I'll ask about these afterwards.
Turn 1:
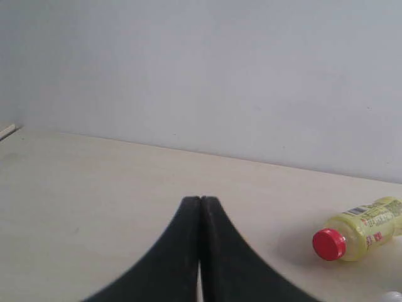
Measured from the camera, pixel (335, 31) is 58.2 cm away.
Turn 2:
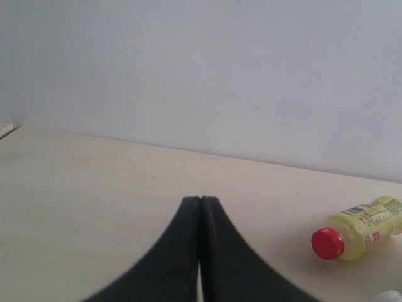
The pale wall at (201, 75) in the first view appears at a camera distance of 63.1 cm.
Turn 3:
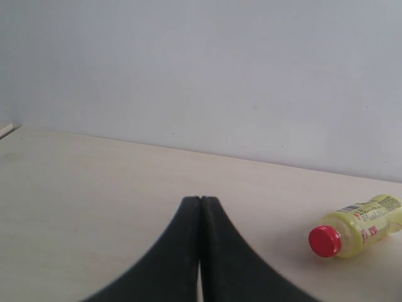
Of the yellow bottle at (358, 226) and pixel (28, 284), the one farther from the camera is the yellow bottle at (358, 226).
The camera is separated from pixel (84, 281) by 35.4 cm.
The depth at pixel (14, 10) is 59.4 cm.
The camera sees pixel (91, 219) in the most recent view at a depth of 44.9 cm.
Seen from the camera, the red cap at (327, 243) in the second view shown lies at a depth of 42.3 cm.
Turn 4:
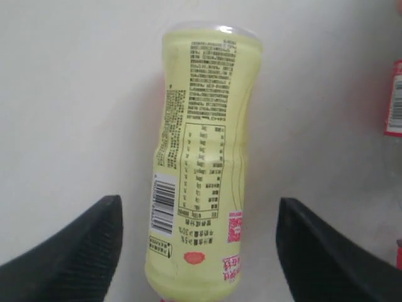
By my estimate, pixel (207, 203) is 17.7 cm from the camera.
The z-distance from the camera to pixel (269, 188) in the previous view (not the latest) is 61.1 cm.
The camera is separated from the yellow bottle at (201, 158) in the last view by 17.6 cm.
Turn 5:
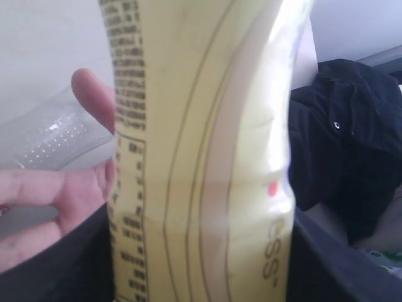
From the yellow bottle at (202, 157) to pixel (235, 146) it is 0.8 cm.
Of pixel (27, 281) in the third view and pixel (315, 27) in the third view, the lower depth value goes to pixel (27, 281) in the third view.
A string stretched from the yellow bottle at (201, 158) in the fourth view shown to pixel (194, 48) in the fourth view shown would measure 6.2 cm.
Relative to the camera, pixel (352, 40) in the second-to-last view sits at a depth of 21.6 cm.
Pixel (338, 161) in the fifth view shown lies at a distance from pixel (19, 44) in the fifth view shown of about 40.4 cm.
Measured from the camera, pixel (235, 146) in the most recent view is 6.8 cm away.
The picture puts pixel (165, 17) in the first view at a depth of 58.6 cm.
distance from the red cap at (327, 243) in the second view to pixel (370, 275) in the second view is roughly 7.8 cm
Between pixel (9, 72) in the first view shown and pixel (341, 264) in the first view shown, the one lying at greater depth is pixel (9, 72) in the first view shown.
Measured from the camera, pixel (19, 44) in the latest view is 29.7 cm away.
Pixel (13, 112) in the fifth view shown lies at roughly 28.3 cm from the camera.
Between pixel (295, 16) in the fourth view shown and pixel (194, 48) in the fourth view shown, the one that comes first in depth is pixel (194, 48) in the fourth view shown.
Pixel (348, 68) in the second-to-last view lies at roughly 21.7 cm from the camera.
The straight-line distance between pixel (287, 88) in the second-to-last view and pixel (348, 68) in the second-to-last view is 4.2 cm.
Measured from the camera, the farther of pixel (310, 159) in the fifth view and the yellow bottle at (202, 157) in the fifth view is pixel (310, 159) in the fifth view.
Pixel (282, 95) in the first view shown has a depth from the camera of 64.1 cm.
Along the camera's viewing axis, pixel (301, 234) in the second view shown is 49.2 cm out.
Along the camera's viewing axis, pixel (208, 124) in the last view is 6.6 cm out.
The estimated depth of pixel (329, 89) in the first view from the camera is 63.1 cm.
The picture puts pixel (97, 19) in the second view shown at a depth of 59.3 cm.
